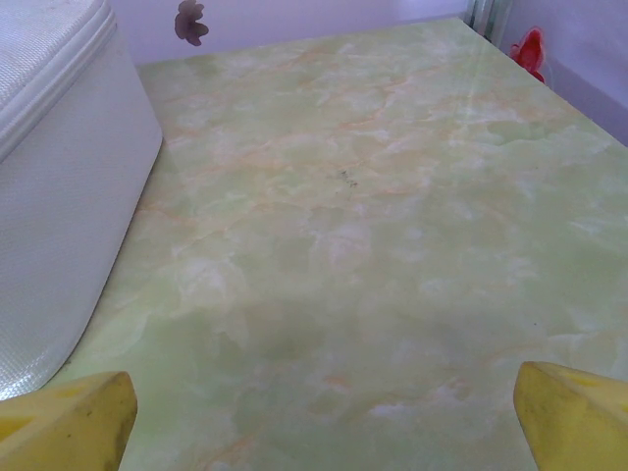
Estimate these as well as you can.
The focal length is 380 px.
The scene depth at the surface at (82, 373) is 16.6 cm.
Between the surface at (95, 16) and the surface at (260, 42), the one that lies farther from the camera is the surface at (260, 42).
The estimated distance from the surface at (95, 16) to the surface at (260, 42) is 23.1 cm.
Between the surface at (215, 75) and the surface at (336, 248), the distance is 23.4 cm.
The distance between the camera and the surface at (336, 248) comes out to 20.6 cm.
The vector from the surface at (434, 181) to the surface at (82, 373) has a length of 21.2 cm.
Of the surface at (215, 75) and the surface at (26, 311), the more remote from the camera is the surface at (215, 75).
